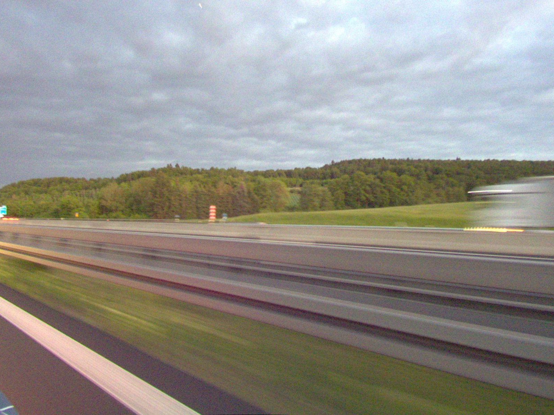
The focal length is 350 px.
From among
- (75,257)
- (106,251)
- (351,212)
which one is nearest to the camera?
(106,251)

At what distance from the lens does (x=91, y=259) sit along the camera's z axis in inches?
525

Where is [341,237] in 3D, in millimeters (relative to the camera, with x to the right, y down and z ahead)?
(3638, 1623, 19902)

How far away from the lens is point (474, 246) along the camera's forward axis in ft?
52.3

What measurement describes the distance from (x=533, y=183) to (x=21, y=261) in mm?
25916

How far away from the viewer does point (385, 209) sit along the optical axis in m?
81.6

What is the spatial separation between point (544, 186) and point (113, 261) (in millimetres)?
23771

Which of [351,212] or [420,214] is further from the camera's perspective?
[351,212]

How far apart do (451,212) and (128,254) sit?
71.0 meters

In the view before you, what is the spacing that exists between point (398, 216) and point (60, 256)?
57.7 m

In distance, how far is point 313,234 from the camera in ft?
68.9

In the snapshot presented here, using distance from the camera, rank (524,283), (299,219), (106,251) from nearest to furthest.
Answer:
(524,283) < (106,251) < (299,219)

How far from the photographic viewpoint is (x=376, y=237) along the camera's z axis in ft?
61.4

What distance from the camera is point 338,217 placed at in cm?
6874

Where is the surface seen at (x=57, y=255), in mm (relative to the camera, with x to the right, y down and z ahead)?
(-9808, 2093, 14801)

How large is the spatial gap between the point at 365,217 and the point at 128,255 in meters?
59.5

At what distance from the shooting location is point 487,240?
15747 millimetres

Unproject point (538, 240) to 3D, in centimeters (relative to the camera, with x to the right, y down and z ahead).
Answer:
(1050, 130, 1471)

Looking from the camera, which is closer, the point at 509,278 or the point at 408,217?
the point at 509,278

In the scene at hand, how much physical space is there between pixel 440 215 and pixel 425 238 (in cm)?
4879

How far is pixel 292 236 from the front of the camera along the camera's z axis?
72.1 feet

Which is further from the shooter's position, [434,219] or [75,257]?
[434,219]

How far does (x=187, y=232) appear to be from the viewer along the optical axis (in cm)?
2837
